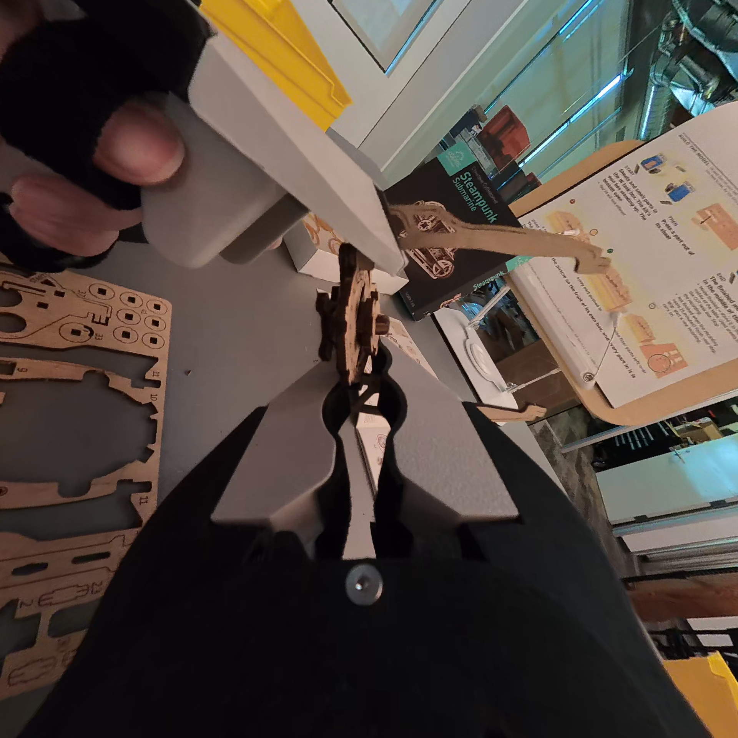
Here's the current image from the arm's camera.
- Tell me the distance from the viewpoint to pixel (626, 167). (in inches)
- 16.0 in.
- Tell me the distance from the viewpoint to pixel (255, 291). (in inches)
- 9.7 in.
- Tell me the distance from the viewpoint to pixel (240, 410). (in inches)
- 7.4 in.
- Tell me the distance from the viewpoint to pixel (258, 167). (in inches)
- 3.2 in.
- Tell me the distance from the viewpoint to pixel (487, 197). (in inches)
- 15.9 in.
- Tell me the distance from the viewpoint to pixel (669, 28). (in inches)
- 110.0 in.
